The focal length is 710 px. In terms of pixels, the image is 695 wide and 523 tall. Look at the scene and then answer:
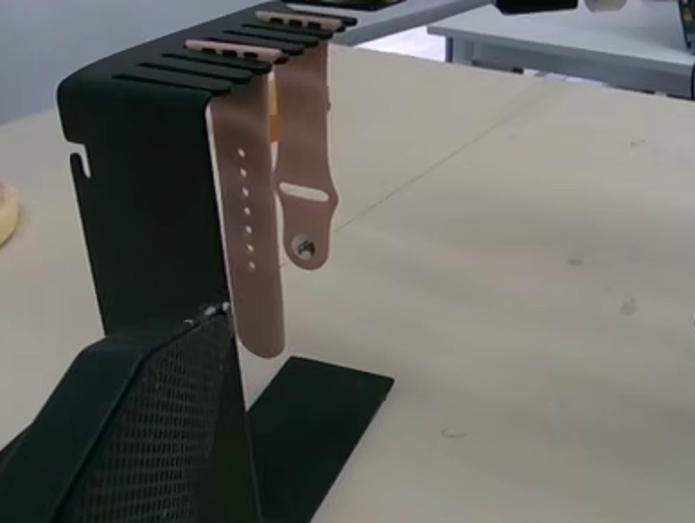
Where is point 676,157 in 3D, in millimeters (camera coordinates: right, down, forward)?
(264, -84, 544)

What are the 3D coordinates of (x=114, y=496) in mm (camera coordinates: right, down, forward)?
(-21, 22, 67)

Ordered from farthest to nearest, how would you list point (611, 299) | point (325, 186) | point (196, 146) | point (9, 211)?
point (9, 211) > point (611, 299) > point (325, 186) > point (196, 146)

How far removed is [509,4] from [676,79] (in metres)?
0.857

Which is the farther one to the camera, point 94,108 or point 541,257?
point 541,257

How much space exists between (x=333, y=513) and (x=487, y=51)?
0.995 m

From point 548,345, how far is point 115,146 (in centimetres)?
23.7

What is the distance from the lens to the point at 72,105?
7.11 inches

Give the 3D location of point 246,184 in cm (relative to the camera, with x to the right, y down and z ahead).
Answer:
(-3.0, -2.3, 21.2)

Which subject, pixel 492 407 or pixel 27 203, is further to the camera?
pixel 27 203

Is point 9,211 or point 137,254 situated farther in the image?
point 9,211

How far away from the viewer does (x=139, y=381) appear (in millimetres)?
72

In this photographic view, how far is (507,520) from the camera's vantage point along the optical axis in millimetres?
256

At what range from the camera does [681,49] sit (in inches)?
40.03

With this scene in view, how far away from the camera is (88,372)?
0.242 feet

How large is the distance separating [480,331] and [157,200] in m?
0.215

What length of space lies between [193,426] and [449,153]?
49.9 centimetres

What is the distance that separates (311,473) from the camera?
0.911 feet

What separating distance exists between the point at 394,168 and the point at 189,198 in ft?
1.228

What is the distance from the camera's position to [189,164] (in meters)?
0.175

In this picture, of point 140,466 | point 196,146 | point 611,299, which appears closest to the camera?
point 140,466

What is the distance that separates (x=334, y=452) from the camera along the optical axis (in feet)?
0.944

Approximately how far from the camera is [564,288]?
15.22 inches
